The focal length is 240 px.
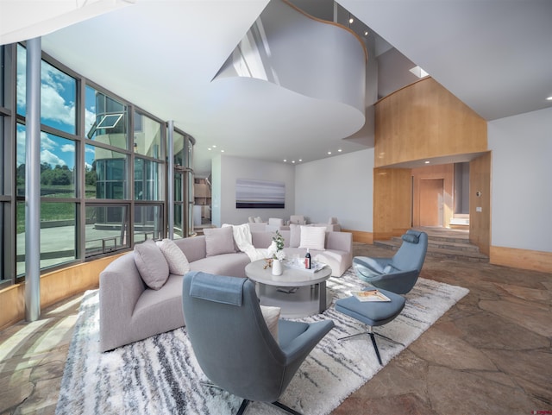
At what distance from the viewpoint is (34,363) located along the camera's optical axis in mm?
1890

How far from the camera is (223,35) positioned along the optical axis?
2590 mm

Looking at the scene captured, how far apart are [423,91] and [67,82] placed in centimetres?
743

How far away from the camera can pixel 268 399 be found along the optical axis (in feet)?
4.13

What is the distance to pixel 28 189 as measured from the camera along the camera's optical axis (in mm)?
2504

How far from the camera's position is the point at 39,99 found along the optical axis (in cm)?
254

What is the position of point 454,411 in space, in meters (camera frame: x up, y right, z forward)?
(-1.29, 1.13, 1.49)

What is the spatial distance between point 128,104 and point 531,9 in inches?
222

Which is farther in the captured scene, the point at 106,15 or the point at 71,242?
the point at 71,242

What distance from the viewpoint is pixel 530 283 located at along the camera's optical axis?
12.7 feet

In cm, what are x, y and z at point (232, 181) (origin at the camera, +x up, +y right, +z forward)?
(97, -162, 878)

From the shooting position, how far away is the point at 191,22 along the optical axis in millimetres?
2381

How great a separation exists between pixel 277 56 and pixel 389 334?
12.6ft

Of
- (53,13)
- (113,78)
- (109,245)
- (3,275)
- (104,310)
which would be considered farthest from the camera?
(109,245)

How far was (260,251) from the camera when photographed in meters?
4.11

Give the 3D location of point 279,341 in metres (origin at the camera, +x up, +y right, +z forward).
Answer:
(-0.86, 0.02, 1.51)

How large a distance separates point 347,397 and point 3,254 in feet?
12.0

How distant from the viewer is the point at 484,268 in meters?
4.77

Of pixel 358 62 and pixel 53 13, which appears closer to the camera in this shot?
pixel 53 13

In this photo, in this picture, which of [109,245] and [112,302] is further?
[109,245]

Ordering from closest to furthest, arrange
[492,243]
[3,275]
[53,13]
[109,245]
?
[53,13] < [3,275] < [109,245] < [492,243]

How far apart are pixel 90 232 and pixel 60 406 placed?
2.88 meters

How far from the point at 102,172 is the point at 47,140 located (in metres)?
0.87
